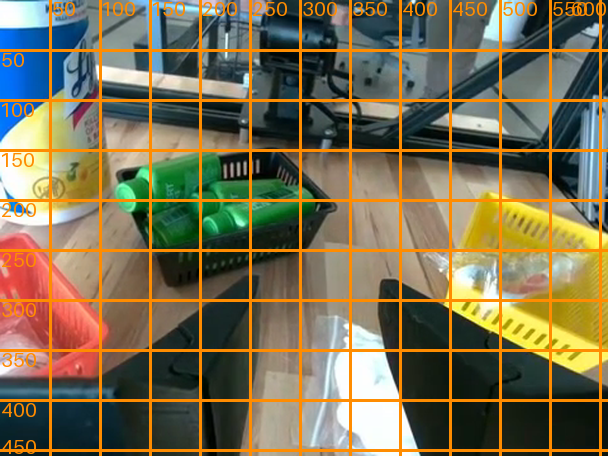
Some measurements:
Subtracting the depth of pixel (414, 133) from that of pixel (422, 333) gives -49.1cm.
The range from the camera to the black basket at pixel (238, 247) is 31.6cm.
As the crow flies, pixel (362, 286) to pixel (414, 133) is 30.3cm.
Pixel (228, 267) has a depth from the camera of 33.1cm.
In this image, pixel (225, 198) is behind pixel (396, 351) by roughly 23.8cm.
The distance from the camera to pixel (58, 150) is 31.6cm.
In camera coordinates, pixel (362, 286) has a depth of 35.1cm.
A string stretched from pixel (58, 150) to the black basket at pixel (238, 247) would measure 16.3cm.
